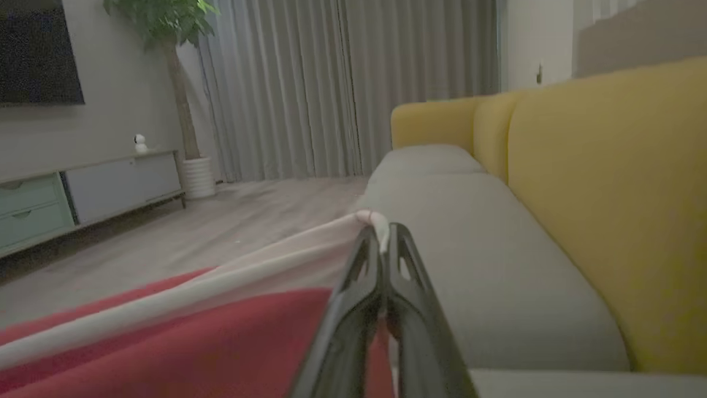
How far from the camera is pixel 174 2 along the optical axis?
290.9 cm

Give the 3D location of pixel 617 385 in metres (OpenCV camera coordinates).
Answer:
(0.262, 0.186, 0.328)

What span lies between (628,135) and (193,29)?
3.285 m

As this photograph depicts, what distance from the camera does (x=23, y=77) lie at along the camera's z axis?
7.000 ft

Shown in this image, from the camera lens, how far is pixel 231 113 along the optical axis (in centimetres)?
390.6

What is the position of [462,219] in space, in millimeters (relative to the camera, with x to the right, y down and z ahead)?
(270, 51, 870)

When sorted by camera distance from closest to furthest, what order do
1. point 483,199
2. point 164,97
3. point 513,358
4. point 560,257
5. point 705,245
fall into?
point 705,245, point 513,358, point 560,257, point 483,199, point 164,97

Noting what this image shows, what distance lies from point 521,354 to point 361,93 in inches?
133.10

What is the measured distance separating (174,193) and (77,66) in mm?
1042

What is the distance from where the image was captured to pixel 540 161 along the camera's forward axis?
95.9 cm

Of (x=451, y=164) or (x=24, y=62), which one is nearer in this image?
(x=451, y=164)

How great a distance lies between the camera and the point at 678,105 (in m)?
0.408

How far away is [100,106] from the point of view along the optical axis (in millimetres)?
2651

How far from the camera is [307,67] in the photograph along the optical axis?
3.646 m

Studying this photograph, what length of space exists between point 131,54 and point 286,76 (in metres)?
1.323

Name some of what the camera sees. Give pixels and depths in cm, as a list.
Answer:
- low cabinet (23, 208): 188.8 cm
- potted tree (160, 10): 290.8 cm

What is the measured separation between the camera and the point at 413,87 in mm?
3490

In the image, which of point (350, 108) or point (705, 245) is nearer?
point (705, 245)
